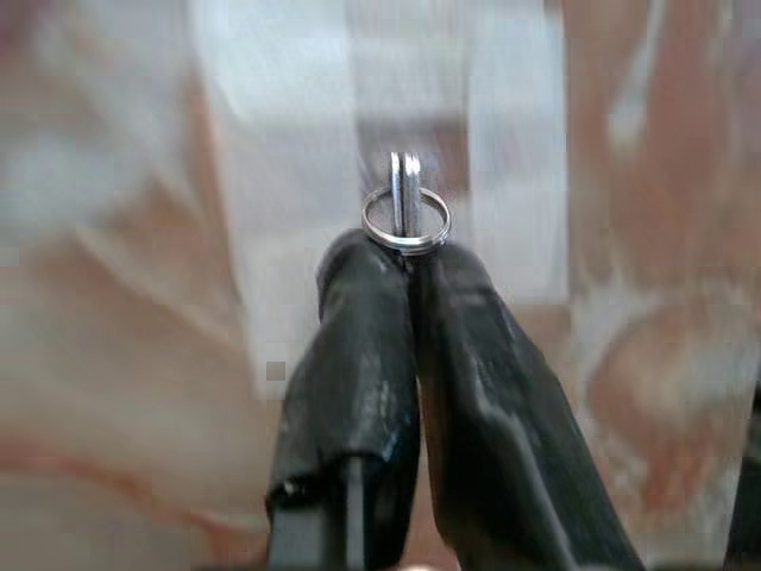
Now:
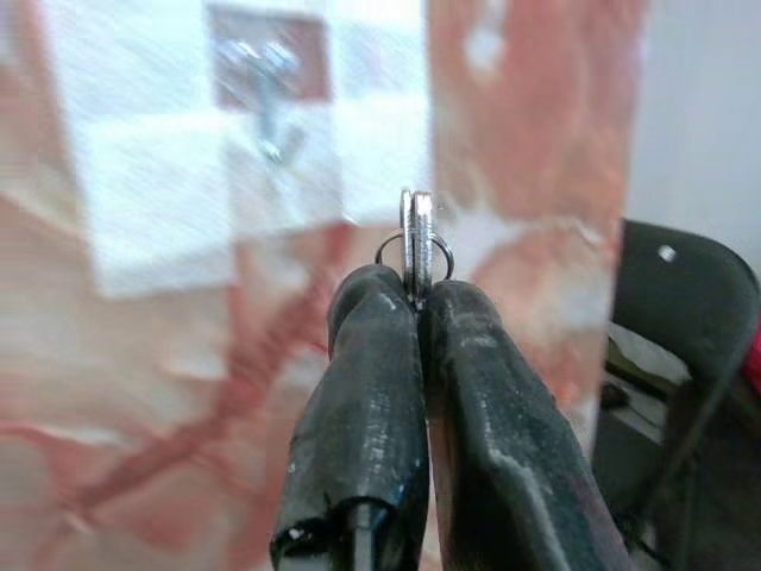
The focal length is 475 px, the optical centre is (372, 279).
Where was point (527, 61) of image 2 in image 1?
[671, 125]
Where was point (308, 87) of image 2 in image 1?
[450, 182]
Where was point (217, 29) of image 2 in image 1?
[364, 141]
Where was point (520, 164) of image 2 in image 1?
[660, 233]
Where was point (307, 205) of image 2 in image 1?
hidden
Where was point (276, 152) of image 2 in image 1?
hidden
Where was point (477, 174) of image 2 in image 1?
[613, 248]
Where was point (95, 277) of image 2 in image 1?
[251, 378]
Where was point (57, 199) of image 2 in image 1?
[222, 311]
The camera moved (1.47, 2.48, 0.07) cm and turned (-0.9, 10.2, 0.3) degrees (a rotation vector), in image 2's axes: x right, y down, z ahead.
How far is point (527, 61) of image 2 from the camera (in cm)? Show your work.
Match in image 1: (671, 125)
Lens distortion: small
Corrected for the turn = (671, 125) rotated by (0.9, -10.2, -0.3) degrees = (564, 129)
Shift in y = 129 - 61 = 68 px
Pixels from centre = 129 - 279 = -150 px
Depth = (focal length * move down - pixels from centre * move ahead) / shift = (475 * 2.48 - (-150) * 0.07) / 68 = (1178 - (-10.5)) / 68 = 1188.5 / 68 = 17.5 cm
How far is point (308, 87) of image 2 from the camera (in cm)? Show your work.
Match in image 1: (450, 182)
Lens distortion: small
Corrected for the turn = (450, 182) rotated by (0.9, -10.2, -0.3) degrees = (364, 175)
Shift in y = 175 - 87 = 88 px
Pixels from centre = 175 - 279 = -104 px
Depth = (focal length * move down - pixels from centre * move ahead) / shift = (475 * 2.48 - (-104) * 0.07) / 88 = (1178 - (-7.28)) / 88 = 1185.28 / 88 = 13.5 cm
